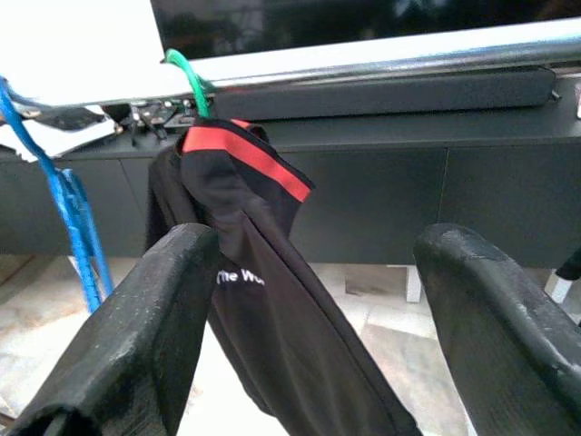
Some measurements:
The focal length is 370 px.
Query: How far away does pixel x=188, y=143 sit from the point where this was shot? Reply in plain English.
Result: It's about 0.240 metres away.
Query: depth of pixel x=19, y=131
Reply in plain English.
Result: 0.234 metres from the camera.
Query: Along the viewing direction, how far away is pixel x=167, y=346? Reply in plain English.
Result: It's roughly 0.063 metres from the lens.
